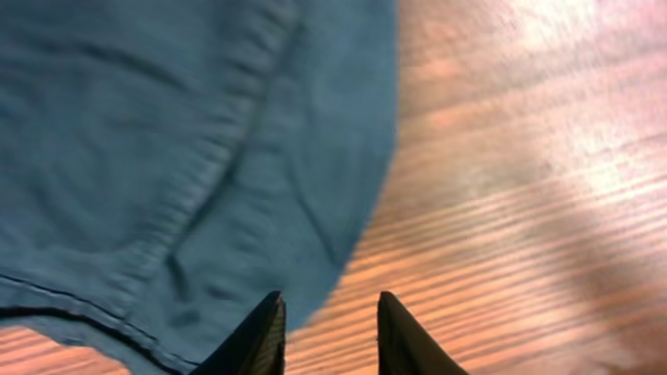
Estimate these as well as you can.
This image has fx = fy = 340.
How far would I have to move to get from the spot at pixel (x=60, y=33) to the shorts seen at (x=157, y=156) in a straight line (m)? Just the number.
0.050
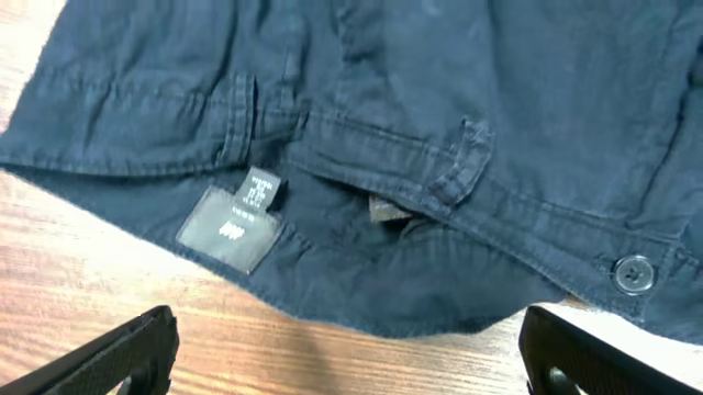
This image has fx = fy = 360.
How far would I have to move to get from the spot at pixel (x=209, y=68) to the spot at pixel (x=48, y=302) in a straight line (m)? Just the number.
0.131
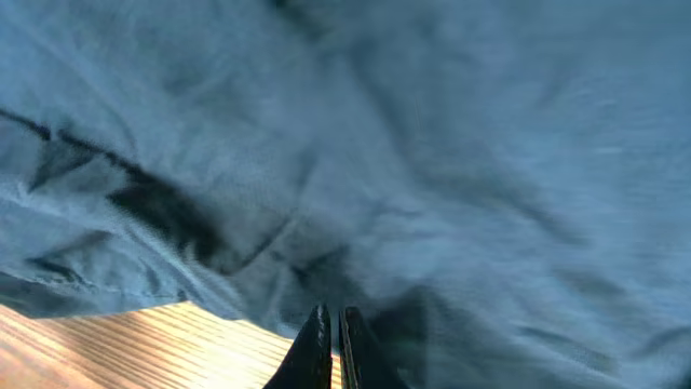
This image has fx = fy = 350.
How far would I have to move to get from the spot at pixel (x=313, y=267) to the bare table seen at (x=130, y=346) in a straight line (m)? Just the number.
0.187
